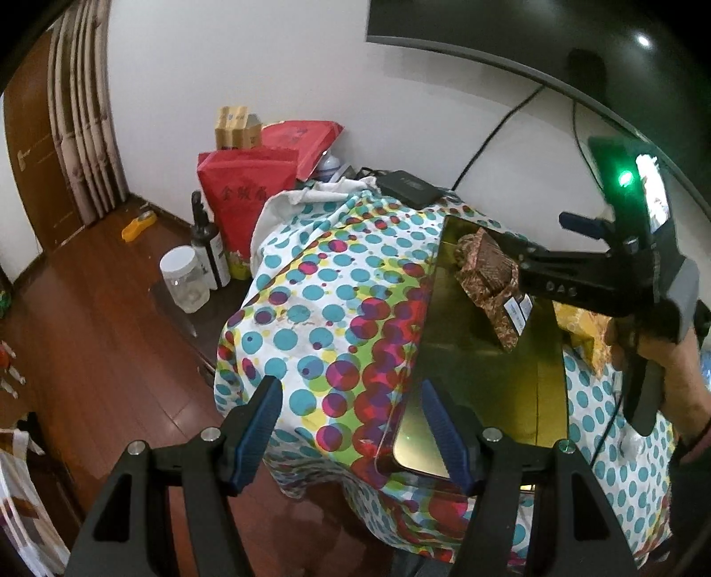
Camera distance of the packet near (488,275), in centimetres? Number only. 25.2
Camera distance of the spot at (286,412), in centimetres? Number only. 22.1
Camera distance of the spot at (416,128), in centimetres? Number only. 45.9
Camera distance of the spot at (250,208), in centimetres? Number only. 41.0
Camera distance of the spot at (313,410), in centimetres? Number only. 22.0
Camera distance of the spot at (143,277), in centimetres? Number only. 116.0
